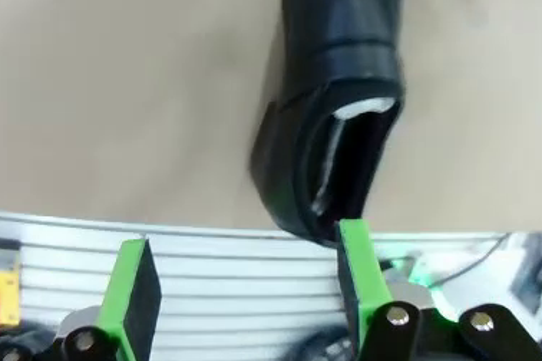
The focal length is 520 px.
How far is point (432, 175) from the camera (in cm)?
46.4
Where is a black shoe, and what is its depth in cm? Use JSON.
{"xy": [324, 131], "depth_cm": 31.7}
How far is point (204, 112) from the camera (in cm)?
37.8
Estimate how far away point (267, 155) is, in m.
0.351
